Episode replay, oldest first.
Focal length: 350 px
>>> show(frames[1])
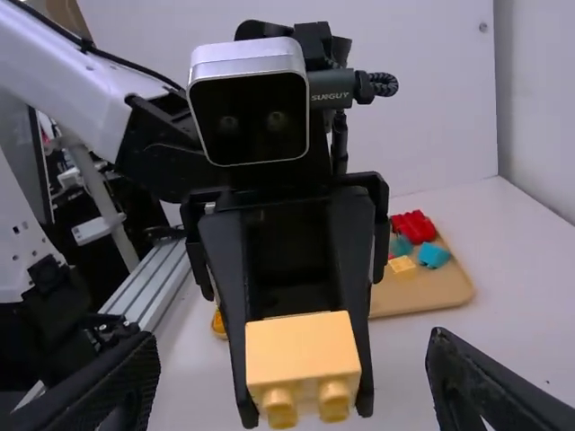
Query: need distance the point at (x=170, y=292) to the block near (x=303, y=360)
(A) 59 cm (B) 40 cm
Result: A
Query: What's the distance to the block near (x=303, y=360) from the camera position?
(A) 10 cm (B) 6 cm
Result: A
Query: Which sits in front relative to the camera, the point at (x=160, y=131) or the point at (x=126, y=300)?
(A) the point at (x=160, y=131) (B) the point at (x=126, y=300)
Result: A
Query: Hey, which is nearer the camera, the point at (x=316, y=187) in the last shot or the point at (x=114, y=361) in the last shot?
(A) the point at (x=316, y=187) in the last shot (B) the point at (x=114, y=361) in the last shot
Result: B
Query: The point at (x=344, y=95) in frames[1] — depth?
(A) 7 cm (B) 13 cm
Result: B
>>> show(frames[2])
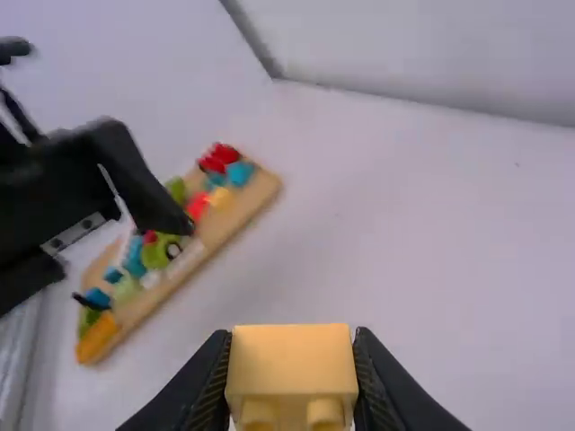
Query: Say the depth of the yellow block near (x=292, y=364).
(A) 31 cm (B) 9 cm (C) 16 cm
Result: B
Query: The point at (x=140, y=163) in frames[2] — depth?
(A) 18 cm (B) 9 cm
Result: A
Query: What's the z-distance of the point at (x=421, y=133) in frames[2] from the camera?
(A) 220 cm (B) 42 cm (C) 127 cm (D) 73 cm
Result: B
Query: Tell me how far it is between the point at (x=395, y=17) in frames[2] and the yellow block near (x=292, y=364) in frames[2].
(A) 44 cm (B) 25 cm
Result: A
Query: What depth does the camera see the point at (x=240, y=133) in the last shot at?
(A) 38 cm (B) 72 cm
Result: B
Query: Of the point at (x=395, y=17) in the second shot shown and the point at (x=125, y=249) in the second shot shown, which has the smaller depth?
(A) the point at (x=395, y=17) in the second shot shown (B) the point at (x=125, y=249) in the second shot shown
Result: A
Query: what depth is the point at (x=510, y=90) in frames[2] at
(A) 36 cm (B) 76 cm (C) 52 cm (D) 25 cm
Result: A
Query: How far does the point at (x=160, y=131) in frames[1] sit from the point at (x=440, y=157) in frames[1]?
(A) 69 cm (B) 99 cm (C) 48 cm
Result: A
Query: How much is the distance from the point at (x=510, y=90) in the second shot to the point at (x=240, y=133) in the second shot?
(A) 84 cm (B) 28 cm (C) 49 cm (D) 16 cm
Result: C
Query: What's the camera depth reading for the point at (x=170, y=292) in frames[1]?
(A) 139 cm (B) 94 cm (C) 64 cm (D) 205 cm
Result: C
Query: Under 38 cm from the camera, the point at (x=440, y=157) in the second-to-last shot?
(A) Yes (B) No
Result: B
